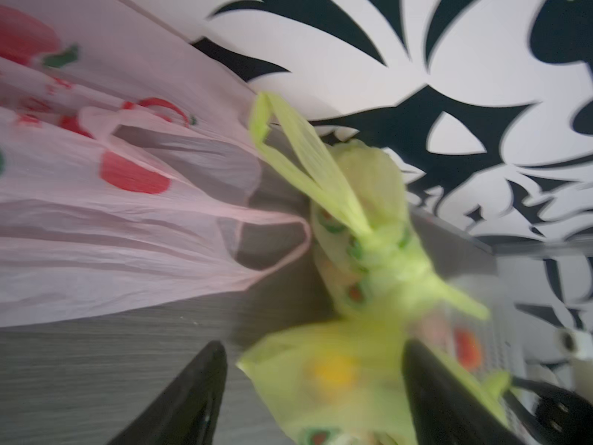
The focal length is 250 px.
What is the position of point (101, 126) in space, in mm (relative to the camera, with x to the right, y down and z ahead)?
(-161, -75, 213)

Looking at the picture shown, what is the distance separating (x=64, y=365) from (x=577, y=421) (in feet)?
1.650

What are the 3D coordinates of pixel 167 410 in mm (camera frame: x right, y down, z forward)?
(-32, 44, 65)

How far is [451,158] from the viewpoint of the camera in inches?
15.73

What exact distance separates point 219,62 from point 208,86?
0.031 m

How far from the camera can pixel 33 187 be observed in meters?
0.190

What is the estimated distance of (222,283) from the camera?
0.277m

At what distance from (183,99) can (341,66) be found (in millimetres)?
173

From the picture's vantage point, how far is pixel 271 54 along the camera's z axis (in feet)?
0.874

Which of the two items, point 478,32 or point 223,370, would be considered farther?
point 478,32

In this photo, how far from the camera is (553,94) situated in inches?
10.56

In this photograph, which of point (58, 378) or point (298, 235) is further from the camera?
point (298, 235)

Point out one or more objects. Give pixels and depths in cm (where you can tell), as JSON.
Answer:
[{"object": "pink bag", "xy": [81, 215], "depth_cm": 20.7}, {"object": "green bag", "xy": [351, 366]}]

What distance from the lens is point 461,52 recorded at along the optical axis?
0.782 feet

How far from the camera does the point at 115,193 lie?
0.715ft

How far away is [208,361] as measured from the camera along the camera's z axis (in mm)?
83

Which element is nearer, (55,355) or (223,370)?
(223,370)

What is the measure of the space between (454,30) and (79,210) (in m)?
0.357
